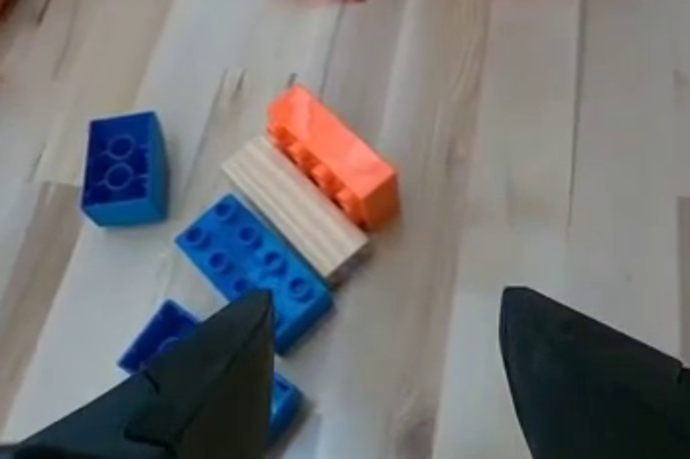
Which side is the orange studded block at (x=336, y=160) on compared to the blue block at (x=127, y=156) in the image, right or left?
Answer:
Right.
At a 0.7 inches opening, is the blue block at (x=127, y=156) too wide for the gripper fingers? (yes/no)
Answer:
Yes.
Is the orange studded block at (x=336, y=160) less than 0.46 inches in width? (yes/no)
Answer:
No.
